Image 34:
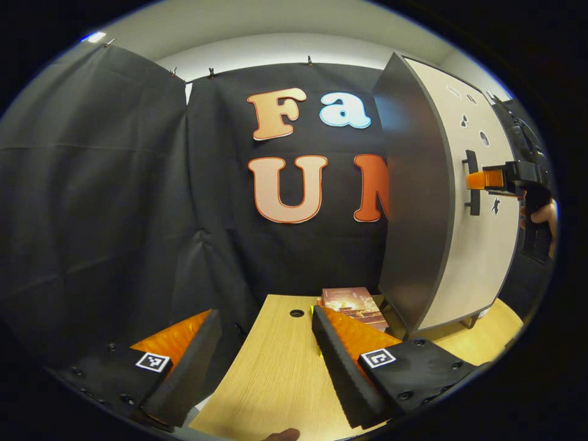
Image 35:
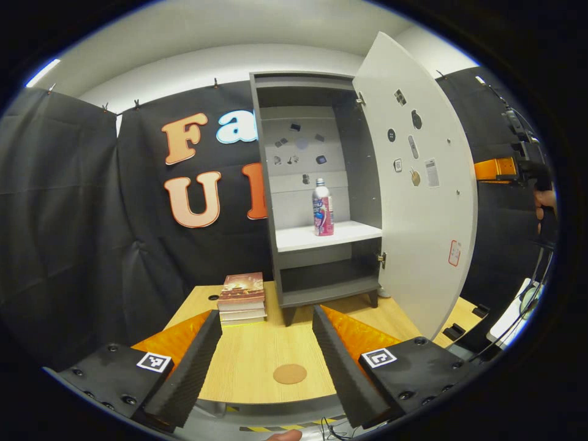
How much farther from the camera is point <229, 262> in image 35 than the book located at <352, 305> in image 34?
45.4 centimeters.
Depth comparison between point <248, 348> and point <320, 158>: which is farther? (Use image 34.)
Point <320, 158>.
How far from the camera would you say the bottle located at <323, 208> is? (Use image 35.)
60.8 centimeters.
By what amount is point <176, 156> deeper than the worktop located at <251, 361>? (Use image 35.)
46.2 centimeters.
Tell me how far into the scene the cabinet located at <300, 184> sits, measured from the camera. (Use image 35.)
83.7 centimeters.
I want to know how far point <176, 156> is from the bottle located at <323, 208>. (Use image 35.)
85.5 centimeters.
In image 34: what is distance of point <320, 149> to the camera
79.0 centimeters.
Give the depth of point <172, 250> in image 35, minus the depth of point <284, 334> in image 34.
39.0 centimeters.
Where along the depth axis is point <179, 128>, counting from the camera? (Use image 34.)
65.7 centimeters.
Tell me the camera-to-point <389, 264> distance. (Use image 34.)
62.0 centimeters.
